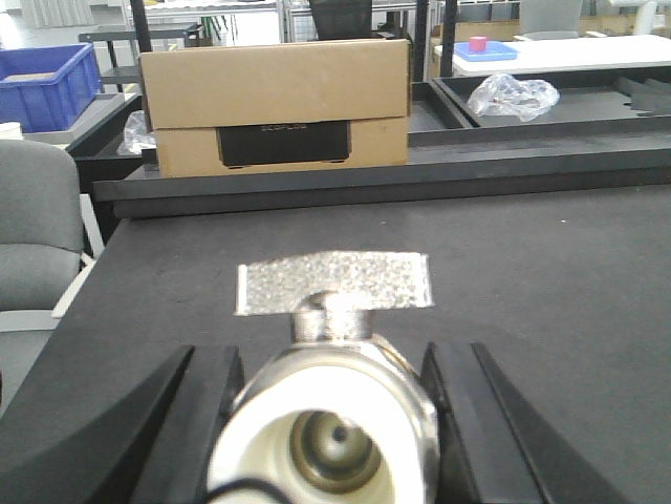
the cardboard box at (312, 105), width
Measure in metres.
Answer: I'd estimate 0.225 metres.
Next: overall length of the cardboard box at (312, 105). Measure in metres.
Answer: About 0.464 metres.
